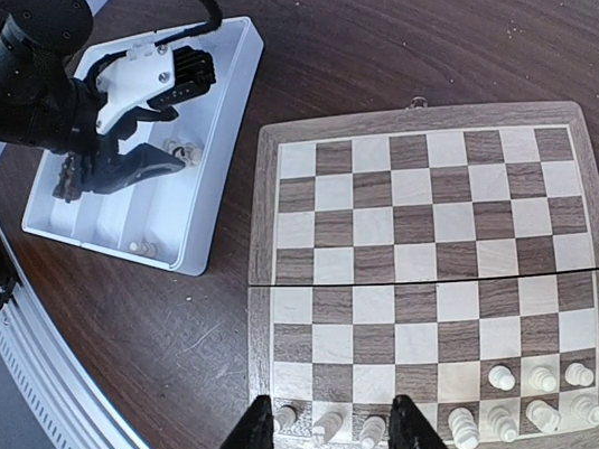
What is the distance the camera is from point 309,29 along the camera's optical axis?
381 mm

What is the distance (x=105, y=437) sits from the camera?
0.337 meters

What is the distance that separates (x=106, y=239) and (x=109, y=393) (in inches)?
6.68

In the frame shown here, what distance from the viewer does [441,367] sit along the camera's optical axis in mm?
242

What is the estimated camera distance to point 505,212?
0.832ft

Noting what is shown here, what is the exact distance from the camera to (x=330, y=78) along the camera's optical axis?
1.169 ft

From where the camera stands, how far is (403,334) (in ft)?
0.843

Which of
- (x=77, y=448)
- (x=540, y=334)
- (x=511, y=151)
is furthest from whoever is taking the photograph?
(x=77, y=448)

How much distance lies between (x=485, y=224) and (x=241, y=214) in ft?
0.692

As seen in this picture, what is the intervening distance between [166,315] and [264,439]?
0.295m

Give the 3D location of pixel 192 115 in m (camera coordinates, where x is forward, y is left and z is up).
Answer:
(0.393, 0.118, 0.117)

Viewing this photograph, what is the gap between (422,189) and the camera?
0.278 m

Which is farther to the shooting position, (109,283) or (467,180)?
(109,283)

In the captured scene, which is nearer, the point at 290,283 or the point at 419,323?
the point at 419,323

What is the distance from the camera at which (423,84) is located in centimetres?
32.5

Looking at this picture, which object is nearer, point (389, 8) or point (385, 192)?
point (385, 192)

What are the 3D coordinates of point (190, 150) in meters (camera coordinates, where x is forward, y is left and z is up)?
(0.371, 0.111, 0.074)

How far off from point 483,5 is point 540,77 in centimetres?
10.8

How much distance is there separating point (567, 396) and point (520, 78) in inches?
11.00

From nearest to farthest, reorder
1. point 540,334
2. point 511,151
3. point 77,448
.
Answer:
point 540,334
point 511,151
point 77,448

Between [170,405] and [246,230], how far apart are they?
187mm

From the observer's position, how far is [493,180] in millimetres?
262

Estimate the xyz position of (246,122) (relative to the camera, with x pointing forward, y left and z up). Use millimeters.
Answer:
(373, 54, 102)
